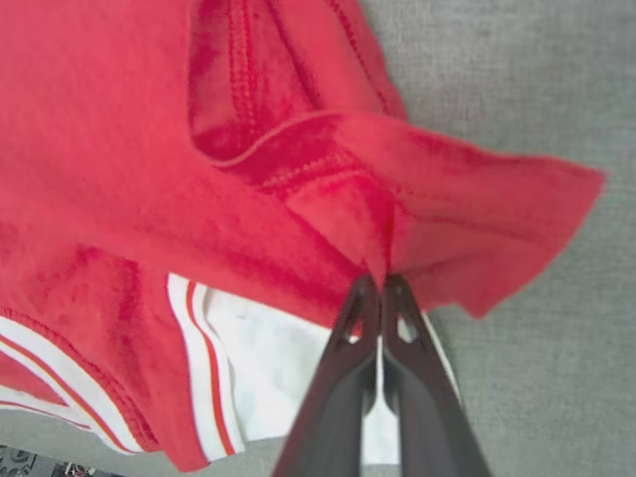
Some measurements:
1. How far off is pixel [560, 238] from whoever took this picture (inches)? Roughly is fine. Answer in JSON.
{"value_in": 5}
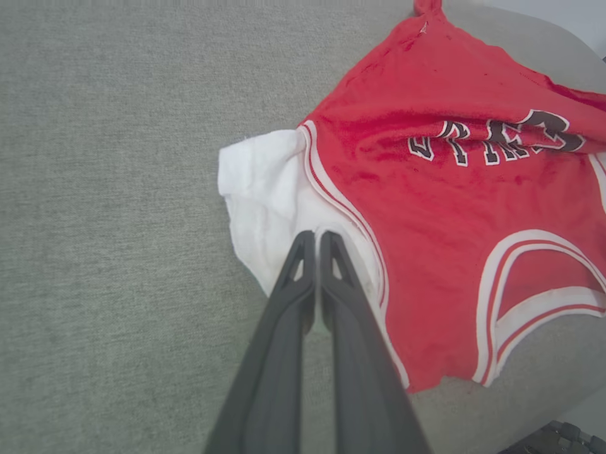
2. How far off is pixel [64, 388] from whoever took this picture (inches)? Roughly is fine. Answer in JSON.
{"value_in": 5}
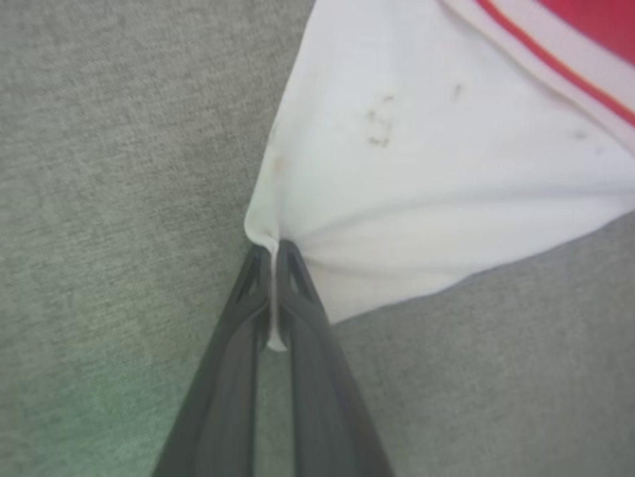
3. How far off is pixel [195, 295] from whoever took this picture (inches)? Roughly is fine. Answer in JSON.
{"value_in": 3}
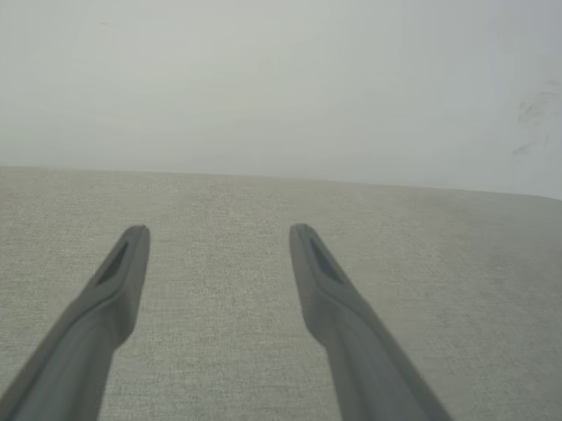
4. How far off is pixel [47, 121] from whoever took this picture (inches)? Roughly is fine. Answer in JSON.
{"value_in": 22}
